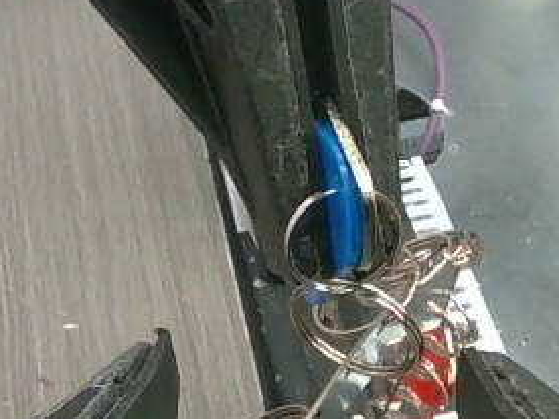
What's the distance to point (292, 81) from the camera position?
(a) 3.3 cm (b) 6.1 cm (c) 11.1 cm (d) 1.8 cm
c
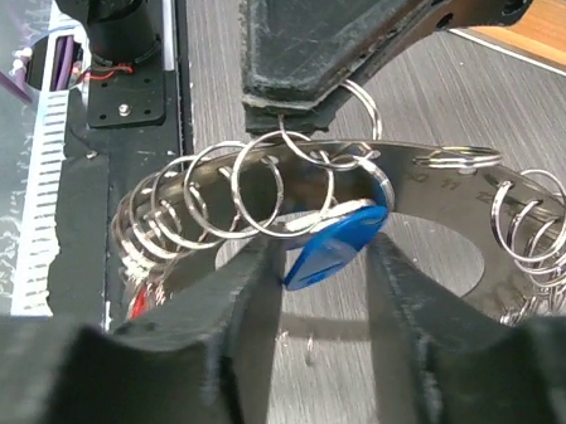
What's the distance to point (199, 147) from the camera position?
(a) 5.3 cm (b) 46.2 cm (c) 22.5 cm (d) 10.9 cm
b
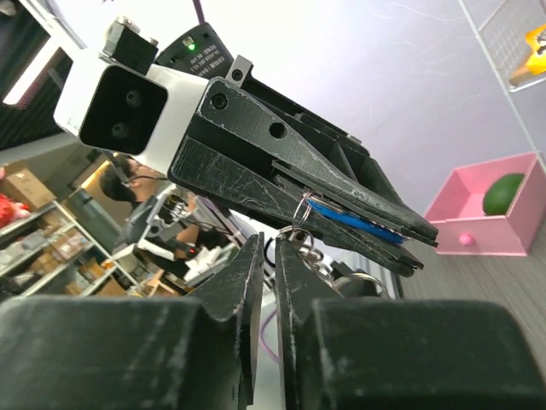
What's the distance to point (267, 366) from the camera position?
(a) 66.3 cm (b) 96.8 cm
a
